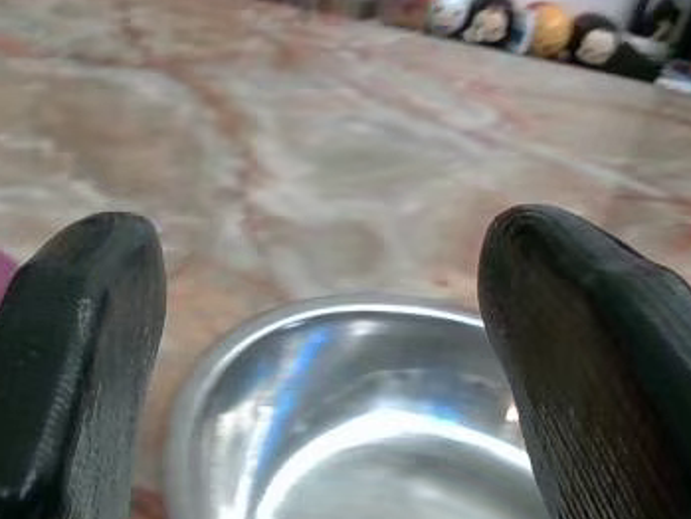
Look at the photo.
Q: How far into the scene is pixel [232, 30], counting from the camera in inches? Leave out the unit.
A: 29.9
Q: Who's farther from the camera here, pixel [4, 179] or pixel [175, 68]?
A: pixel [175, 68]
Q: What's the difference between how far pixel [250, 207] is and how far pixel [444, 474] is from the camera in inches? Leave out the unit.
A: 6.0
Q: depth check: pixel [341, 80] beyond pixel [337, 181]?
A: Yes.
